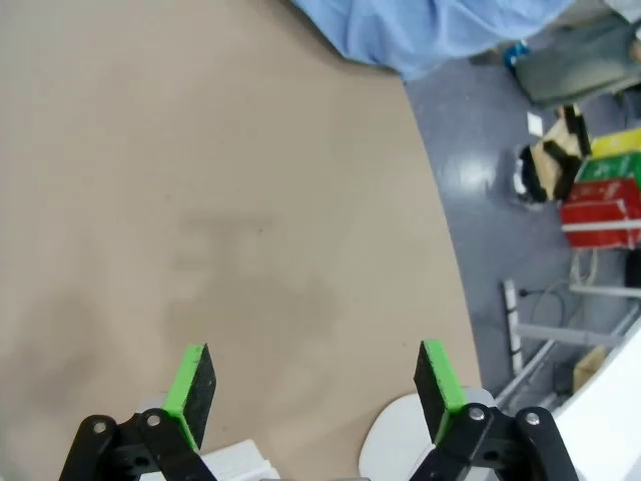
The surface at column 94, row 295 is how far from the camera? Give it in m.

It's roughly 0.281 metres from the lens.

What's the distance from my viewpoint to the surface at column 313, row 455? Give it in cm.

I'd say 34.6 centimetres.

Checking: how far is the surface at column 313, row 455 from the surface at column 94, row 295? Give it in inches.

About 10.7 inches apart.

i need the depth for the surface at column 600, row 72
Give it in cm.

115.3 centimetres or so.

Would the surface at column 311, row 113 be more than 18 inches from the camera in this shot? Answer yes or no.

No.

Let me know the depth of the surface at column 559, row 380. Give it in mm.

That's 1790 millimetres.

